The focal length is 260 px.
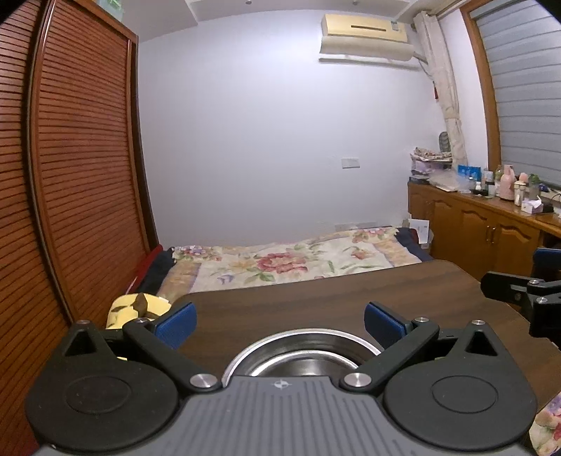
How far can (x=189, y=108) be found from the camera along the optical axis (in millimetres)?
1958

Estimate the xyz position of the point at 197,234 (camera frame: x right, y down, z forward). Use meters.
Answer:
(-0.798, -0.091, 2.323)

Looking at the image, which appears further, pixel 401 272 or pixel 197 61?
pixel 197 61

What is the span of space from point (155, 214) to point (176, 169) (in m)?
0.48

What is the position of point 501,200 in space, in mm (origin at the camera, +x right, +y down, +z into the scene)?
(1466, -297, 1278)

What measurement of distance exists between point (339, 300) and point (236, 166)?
1.90 meters

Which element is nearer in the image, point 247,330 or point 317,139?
point 247,330

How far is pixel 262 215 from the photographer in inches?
90.70

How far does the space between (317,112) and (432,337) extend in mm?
2296

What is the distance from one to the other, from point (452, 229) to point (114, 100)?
2.26m

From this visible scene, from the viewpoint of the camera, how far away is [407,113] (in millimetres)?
2046

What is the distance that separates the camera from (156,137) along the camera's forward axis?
2015 millimetres

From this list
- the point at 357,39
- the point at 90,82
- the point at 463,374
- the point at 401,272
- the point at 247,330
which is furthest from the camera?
the point at 357,39

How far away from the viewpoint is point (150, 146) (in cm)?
203.8

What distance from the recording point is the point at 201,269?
130.5cm

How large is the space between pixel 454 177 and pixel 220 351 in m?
2.13

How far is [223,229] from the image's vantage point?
91.41 inches

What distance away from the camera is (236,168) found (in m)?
2.16

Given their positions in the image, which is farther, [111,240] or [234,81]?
[234,81]

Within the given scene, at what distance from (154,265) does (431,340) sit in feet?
4.42

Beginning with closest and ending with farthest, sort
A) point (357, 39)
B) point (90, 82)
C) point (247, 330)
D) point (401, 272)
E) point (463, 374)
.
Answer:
1. point (463, 374)
2. point (247, 330)
3. point (401, 272)
4. point (90, 82)
5. point (357, 39)

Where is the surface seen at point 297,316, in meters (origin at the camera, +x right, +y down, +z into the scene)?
(0.024, 0.131, 0.460)

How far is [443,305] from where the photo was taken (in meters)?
0.42
